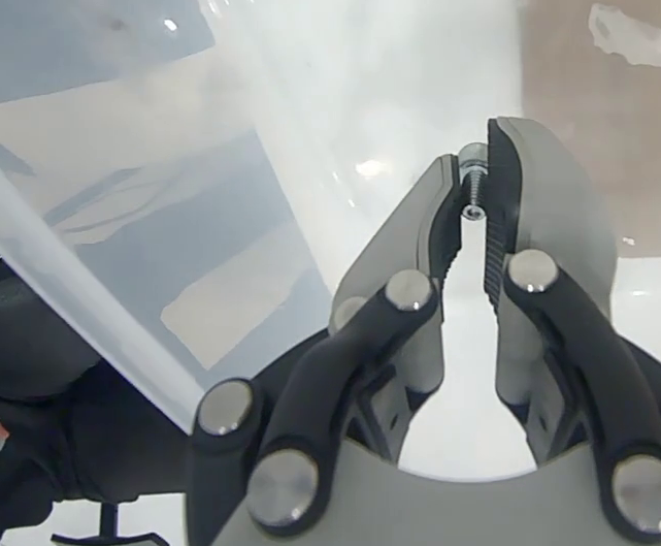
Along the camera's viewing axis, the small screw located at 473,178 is 12 cm out.
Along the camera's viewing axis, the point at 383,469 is 7 cm out.
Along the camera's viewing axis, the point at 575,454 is 6 cm out.
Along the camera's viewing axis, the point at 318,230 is 23 cm out.
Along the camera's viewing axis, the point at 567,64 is 14 cm out.
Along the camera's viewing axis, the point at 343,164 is 20 cm out.
